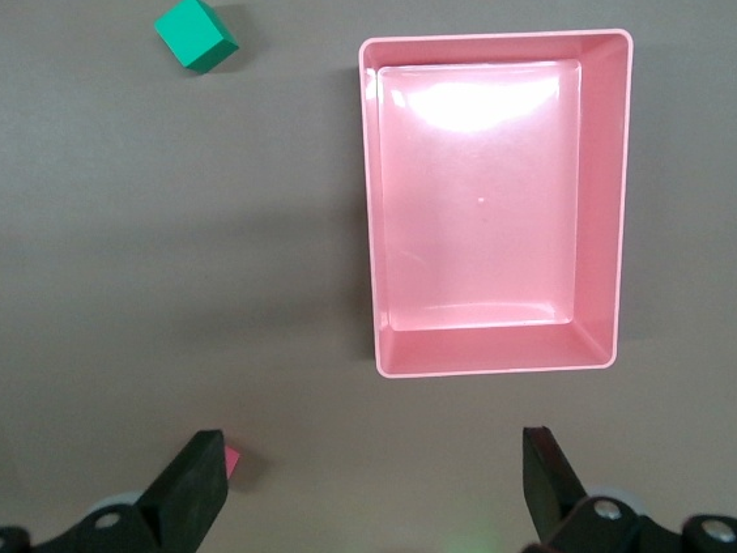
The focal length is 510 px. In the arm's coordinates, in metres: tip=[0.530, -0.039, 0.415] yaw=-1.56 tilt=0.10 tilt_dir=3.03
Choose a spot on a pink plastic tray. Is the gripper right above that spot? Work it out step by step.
Pink plastic tray: at (497, 132)
Where the gripper would land: (399, 226)
Error right in the image ≈ 0.108 m
Error up in the image ≈ 0.103 m
Image right, in the arm's axes = (cos(yaw), sin(yaw)) = (cos(-1.56), sin(-1.56)) = (0.011, -1.000)
Image up, in the arm's axes = (-sin(yaw), cos(yaw)) = (1.000, 0.011)
Move = error right · image right + error up · image up = 0.108 · (0.011, -1.000) + 0.103 · (1.000, 0.011) = (0.104, -0.107) m
Goal = tip + move = (0.530, -0.039) + (0.104, -0.107) = (0.634, -0.146) m
Length of the move = √(0.104² + (-0.107)²) = 0.149 m
Lined up (within 0.02 m)? 0.149 ≥ 0.02, so no
